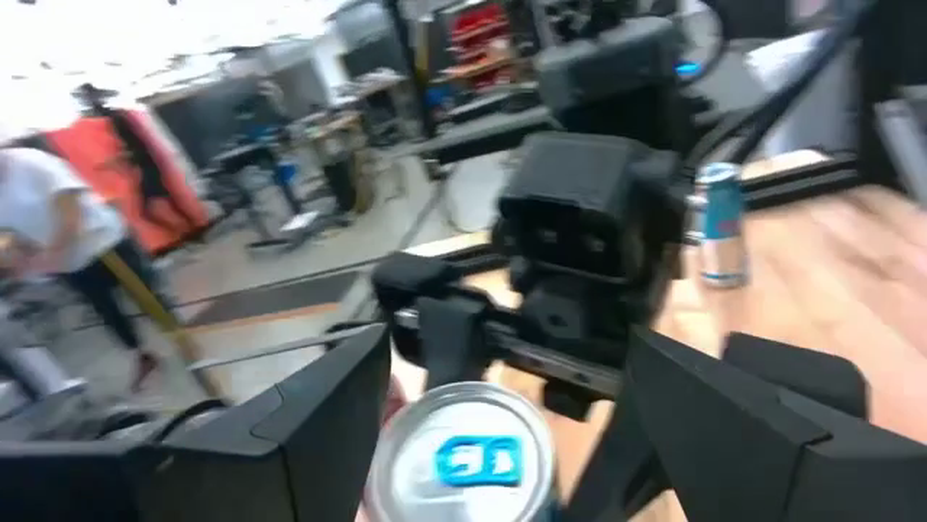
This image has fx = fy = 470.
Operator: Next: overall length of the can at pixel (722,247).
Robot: approximately 14 centimetres
